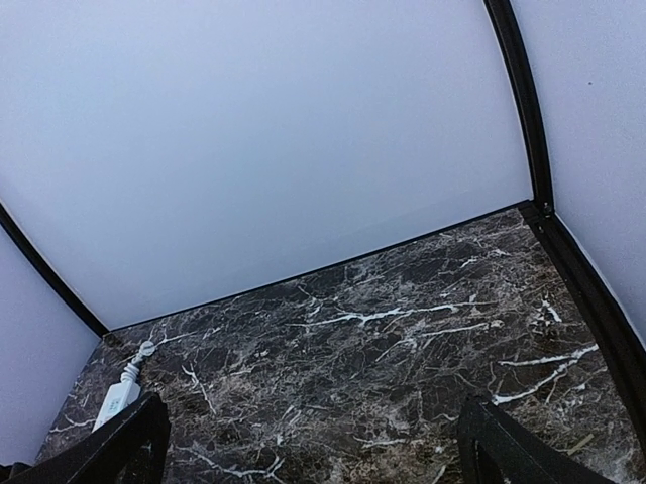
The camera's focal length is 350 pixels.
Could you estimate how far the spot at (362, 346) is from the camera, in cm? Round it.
45 centimetres from the camera.

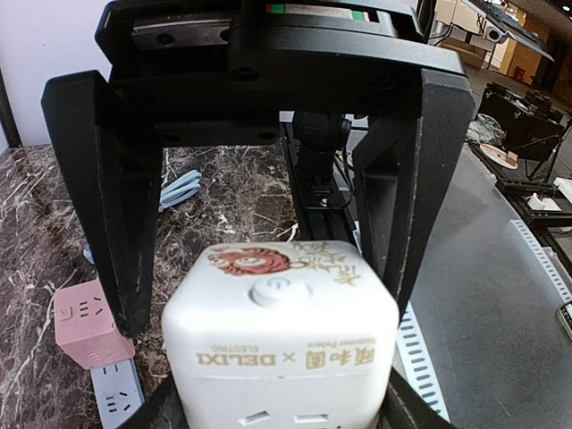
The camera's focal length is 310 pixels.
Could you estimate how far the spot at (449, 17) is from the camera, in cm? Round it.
51 centimetres from the camera.

